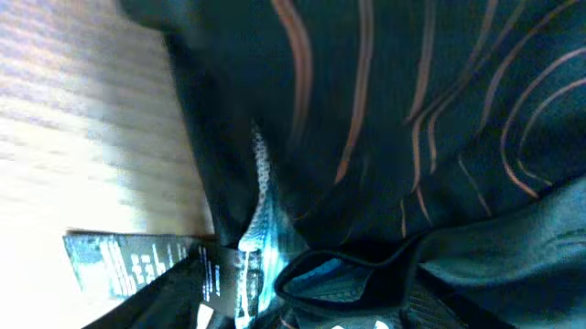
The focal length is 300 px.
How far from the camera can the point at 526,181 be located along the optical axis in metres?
0.092

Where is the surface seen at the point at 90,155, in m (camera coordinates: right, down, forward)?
(-0.054, -0.002, 0.078)

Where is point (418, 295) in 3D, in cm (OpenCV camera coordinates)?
(3.0, 3.2, 7.3)

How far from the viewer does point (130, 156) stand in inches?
3.09

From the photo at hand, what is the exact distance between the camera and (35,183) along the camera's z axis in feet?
0.263

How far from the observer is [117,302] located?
105 millimetres

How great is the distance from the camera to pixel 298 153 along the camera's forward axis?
0.086 meters

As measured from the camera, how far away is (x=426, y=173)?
0.092 metres

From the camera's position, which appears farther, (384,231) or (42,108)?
(384,231)

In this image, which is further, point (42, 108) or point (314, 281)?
point (314, 281)

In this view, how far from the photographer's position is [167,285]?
0.238 feet

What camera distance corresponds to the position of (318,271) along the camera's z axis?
0.098 m

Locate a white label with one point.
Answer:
[119, 265]

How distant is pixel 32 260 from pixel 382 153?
115 millimetres

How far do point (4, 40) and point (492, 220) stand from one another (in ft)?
0.453

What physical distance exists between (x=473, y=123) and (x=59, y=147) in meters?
0.114

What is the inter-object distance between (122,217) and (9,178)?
2.9 centimetres

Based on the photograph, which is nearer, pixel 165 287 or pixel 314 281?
pixel 165 287
